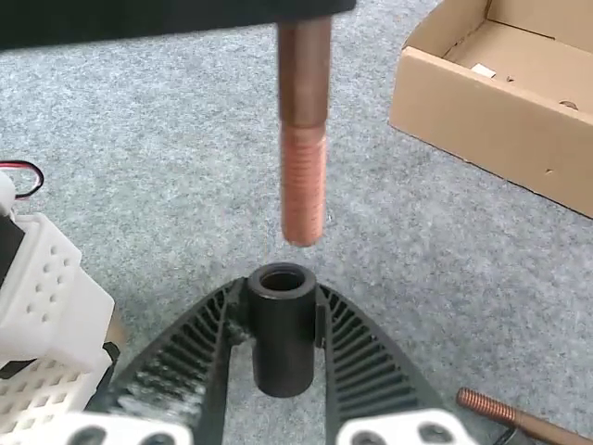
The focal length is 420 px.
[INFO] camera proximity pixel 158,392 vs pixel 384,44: pixel 158,392
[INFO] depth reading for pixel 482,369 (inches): 8.9
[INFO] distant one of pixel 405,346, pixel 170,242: pixel 170,242
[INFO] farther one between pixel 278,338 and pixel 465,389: pixel 465,389
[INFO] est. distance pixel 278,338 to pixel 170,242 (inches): 7.0
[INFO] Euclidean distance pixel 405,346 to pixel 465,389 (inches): 1.4
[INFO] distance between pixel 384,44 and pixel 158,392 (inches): 14.5
